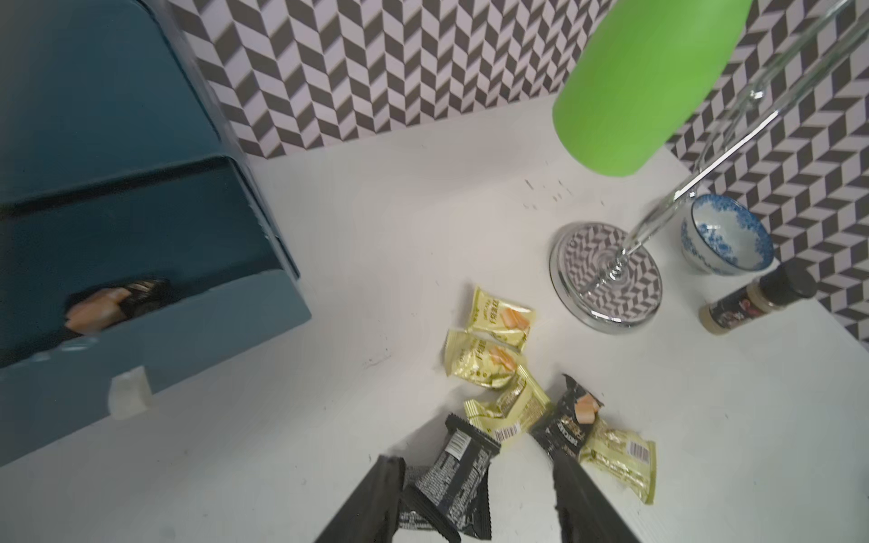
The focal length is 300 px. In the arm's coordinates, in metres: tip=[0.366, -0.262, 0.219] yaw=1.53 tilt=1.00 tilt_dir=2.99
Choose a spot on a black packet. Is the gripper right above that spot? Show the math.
Black packet: at (145, 292)
Where the gripper would land: (415, 465)
Gap right in the image ~ -0.242 m
Gap up in the image ~ 0.122 m
Image right, in the arm's axes = (cos(yaw), sin(yaw)) = (cos(1.53), sin(1.53)) = (0.041, 0.999)
Image up, in the arm's axes = (-sin(yaw), cos(yaw)) = (-0.999, 0.041)
Move = gap right * image right + gap up * image up = -0.242 * (0.041, 0.999) + 0.122 * (-0.999, 0.041) = (-0.132, -0.237) m
Target = tip + move = (0.366, -0.262) + (-0.132, -0.237) = (0.234, -0.499) m
Distance to move = sqrt((-0.132)**2 + (-0.237)**2) = 0.271 m
Lined up (within 0.02 m)? 0.271 >= 0.02, so no
